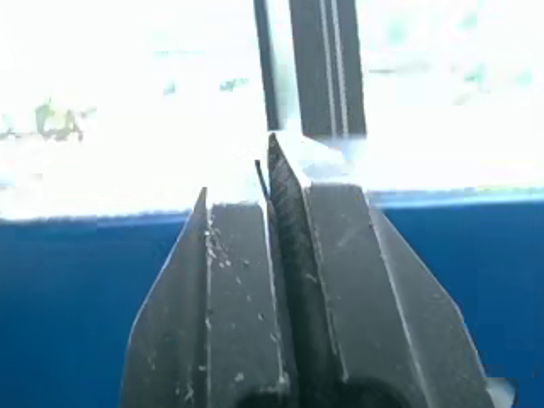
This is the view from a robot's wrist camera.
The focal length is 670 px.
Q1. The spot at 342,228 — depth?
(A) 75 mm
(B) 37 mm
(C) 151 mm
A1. A

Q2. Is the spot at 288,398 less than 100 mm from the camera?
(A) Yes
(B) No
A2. A

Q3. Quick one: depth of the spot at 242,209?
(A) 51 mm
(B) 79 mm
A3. B

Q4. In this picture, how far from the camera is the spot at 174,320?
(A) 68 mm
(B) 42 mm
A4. A

